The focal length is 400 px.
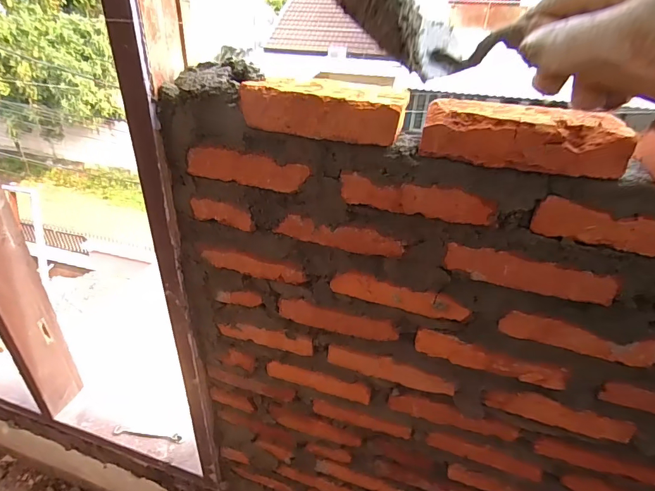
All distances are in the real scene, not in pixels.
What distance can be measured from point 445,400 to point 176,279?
479mm

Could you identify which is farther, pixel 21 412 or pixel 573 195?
pixel 21 412

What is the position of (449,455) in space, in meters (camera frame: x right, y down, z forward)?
(0.218, 0.378, 0.737)

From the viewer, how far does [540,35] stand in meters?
0.270

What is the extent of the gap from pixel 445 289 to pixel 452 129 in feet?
0.695

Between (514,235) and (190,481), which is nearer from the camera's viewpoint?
(514,235)

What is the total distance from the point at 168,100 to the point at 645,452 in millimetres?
808

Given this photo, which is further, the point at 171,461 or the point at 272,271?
the point at 171,461

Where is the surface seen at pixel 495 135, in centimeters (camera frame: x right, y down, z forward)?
(16.9, -11.3, 42.0)

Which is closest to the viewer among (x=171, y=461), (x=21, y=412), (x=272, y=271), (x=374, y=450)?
(x=272, y=271)

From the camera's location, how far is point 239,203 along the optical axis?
0.550 metres

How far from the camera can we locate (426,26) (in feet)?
1.148

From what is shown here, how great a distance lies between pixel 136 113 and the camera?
0.506 m

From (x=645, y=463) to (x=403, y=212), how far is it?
0.512 m

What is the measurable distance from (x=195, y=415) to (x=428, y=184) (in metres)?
0.743

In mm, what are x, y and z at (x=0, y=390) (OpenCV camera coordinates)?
(-1108, 492, 1273)

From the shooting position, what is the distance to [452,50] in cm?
33.8

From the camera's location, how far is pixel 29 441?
1.280 metres

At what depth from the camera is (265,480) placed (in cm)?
101.0

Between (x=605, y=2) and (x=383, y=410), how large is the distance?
630 mm

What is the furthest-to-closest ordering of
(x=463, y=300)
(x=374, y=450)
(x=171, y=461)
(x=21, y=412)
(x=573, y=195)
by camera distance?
1. (x=21, y=412)
2. (x=171, y=461)
3. (x=374, y=450)
4. (x=463, y=300)
5. (x=573, y=195)

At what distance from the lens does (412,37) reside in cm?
31.1

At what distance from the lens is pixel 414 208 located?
0.488 m
